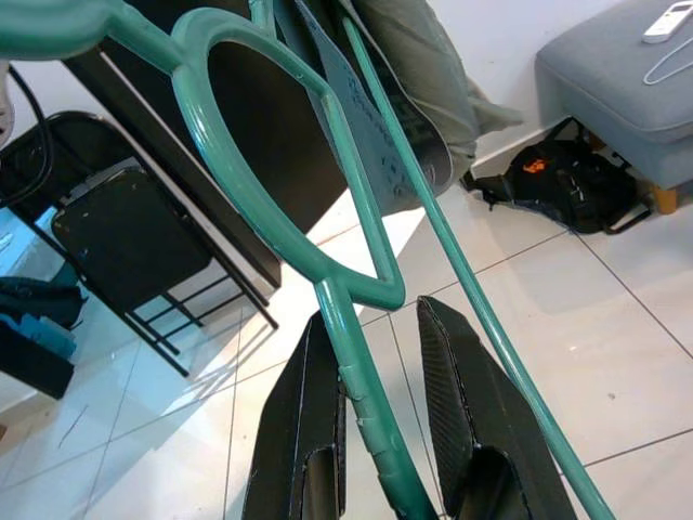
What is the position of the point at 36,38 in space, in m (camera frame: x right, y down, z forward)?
(-0.051, -0.036, 0.072)

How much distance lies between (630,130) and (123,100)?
3.685ft

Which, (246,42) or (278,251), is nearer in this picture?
(278,251)

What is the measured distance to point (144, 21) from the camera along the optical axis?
0.080 meters

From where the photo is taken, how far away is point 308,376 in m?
0.078

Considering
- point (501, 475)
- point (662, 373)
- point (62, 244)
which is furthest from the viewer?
point (62, 244)

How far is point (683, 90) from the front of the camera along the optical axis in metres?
0.790

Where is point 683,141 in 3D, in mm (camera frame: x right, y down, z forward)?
(623, -208, 805)

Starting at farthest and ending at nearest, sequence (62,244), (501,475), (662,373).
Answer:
(62,244), (662,373), (501,475)

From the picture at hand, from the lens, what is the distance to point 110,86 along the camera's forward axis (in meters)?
1.030

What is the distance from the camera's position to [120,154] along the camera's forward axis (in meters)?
1.097

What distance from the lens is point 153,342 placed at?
55.87 inches

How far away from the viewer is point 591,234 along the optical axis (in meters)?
1.016

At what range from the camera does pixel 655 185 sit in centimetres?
92.4

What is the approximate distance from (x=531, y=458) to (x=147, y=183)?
3.922ft

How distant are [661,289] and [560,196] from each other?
291mm

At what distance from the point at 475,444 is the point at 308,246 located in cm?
4.6

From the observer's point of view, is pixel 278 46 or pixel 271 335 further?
pixel 271 335

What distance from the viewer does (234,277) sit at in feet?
4.268

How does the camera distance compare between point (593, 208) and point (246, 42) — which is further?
point (593, 208)

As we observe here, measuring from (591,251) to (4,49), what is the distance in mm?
1110

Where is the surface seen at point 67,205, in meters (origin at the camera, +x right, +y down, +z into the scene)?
(-0.737, -0.128, 1.144)

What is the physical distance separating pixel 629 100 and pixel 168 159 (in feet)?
3.540
